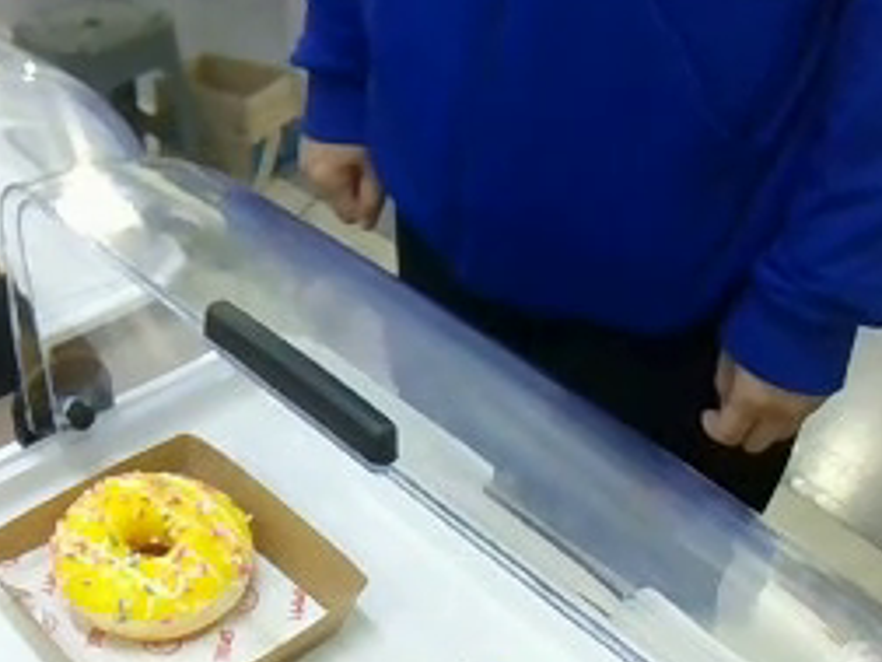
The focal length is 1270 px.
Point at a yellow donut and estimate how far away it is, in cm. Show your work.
Pixel: (152, 548)
Edges: (54, 556), (253, 556)
Apparent size = 253 - 54 = 199 px
Actual size ~ 9.2 cm
Depth = focal length * actual size / apparent size = 1270 * 9.2 / 199 = 58.7 cm
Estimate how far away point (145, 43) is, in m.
2.323
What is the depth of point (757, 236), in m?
0.658
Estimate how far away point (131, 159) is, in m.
0.595
